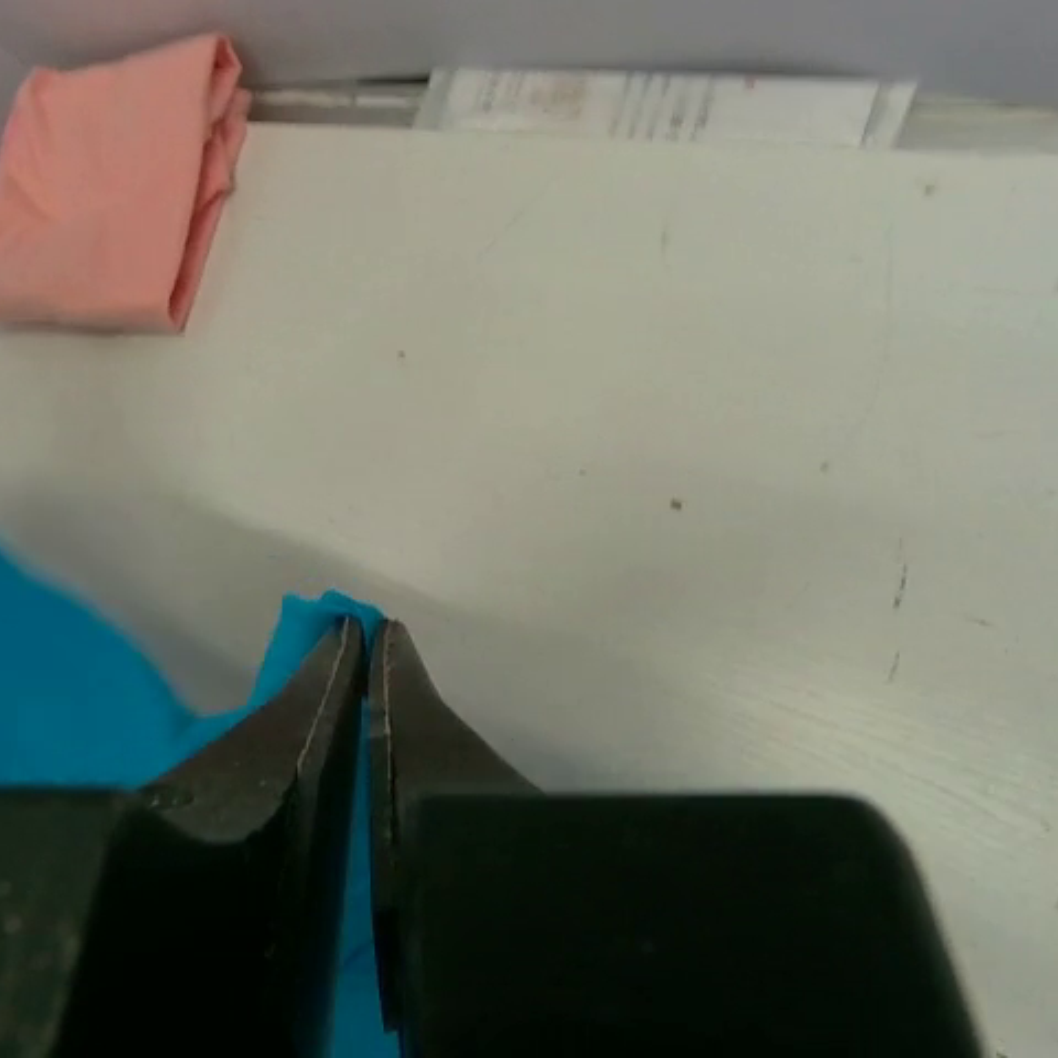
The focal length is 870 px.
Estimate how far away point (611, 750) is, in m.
0.435
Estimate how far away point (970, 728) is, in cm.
36.8
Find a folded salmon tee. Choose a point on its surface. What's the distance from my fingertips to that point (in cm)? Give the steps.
Where the fingertips would meet: pixel (369, 638), depth ≈ 14.9 cm
Folded salmon tee: pixel (109, 188), depth ≈ 69.7 cm
Ahead = object depth - fingertip depth = 69.7 - 14.9 = 54.8 cm
Right of the fingertips ≈ -23.5 cm
Down from the fingertips ≈ -30.4 cm
Straight-line distance = √(ahead² + right² + down²) = √(54.8² + (-23.5)² + (-30.4)²) = 66.9 cm
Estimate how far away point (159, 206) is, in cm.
66.6
